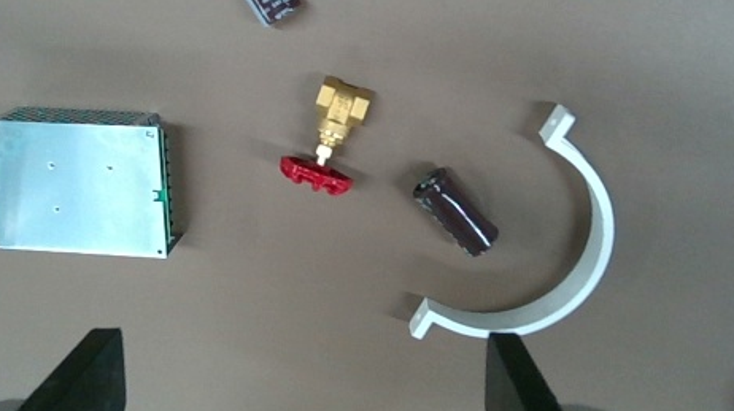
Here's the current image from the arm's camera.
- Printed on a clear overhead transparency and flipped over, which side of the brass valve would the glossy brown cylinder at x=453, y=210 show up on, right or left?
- left
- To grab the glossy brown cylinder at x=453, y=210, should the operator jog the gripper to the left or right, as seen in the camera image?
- right
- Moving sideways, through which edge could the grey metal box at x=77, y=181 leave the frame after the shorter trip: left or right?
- left
